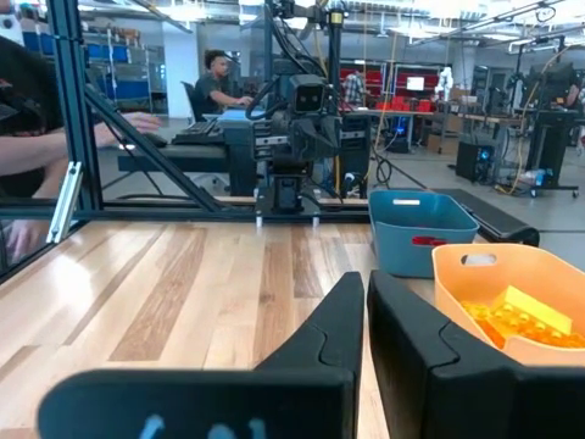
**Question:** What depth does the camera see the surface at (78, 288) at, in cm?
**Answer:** Roughly 51.1 cm

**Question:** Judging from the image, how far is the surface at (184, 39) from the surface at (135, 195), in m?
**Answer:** Roughly 4.150 m

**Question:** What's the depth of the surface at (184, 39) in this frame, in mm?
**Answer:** Roughly 4421 mm

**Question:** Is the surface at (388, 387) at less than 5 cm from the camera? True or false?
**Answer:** False

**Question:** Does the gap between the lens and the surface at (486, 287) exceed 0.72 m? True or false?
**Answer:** False

